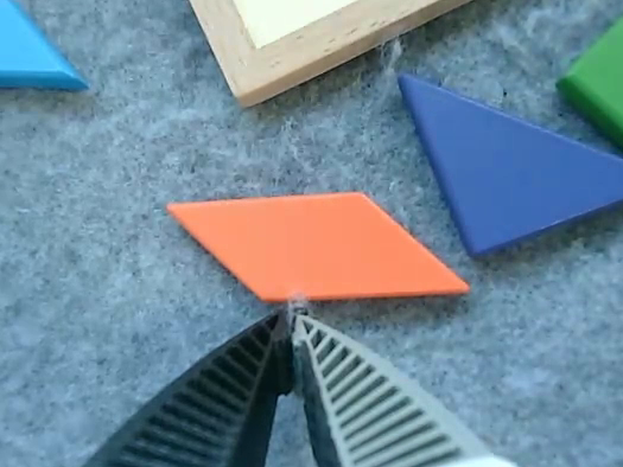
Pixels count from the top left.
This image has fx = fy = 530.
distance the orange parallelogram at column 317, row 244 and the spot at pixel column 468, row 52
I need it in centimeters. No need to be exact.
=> 6 cm
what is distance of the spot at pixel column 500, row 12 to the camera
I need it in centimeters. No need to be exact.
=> 13 cm
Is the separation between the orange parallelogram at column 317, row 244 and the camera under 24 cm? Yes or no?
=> Yes
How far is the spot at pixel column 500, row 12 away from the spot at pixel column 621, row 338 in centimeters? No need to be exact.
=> 8 cm
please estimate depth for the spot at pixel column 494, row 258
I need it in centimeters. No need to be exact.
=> 13 cm
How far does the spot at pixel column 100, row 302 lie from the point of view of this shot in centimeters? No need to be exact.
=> 14 cm
